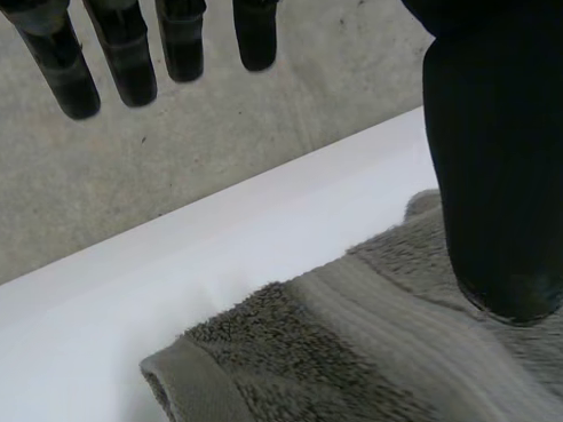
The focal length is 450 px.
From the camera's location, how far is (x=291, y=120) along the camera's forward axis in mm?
629

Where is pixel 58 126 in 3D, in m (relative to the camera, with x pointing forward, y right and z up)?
(0.529, -0.266, 0.101)

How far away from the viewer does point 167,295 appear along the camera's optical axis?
420 millimetres

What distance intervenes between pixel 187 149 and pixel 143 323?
26.6 cm

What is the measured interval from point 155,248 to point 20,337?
162 mm

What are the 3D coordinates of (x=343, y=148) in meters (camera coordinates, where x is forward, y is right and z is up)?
(0.625, 0.085, 0.087)

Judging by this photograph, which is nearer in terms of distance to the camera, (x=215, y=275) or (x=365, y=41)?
(x=215, y=275)

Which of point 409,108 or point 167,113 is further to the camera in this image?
point 409,108

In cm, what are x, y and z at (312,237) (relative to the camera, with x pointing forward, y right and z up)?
(43.4, 3.0, -2.5)

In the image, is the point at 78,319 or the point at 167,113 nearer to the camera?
the point at 78,319

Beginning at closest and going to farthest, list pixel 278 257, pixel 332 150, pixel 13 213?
pixel 278 257 < pixel 13 213 < pixel 332 150

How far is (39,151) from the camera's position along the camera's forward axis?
527 mm

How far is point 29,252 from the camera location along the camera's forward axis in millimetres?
547

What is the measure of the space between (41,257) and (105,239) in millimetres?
80

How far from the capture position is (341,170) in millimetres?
554

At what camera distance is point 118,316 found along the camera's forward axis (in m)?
0.412

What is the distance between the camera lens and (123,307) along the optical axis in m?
0.423

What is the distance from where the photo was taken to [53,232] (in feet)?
1.812

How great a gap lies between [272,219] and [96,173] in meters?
0.236

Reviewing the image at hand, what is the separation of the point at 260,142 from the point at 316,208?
0.579 ft

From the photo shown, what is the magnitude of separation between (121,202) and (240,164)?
16.5cm

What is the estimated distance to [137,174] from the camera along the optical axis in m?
0.572

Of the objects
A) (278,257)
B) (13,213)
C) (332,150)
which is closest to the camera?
(278,257)
